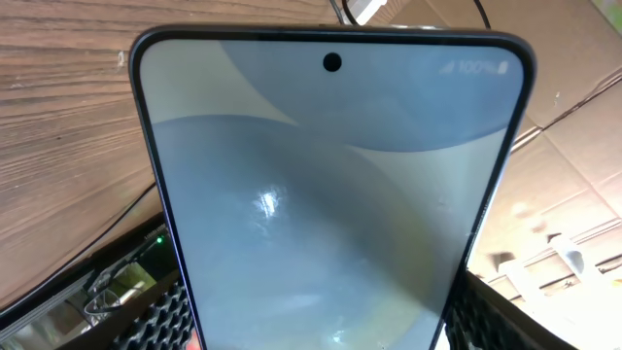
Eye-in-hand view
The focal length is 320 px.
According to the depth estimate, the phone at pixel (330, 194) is 71 millimetres from the camera.
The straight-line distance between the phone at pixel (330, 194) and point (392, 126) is 20 millimetres.
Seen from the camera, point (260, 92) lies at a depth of 61 millimetres.
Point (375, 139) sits 64 millimetres from the camera.
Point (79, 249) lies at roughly 369 millimetres from the camera.
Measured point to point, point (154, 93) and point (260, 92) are 21 millimetres apart.
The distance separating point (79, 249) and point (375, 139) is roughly 430 millimetres.
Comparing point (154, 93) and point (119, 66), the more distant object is point (119, 66).
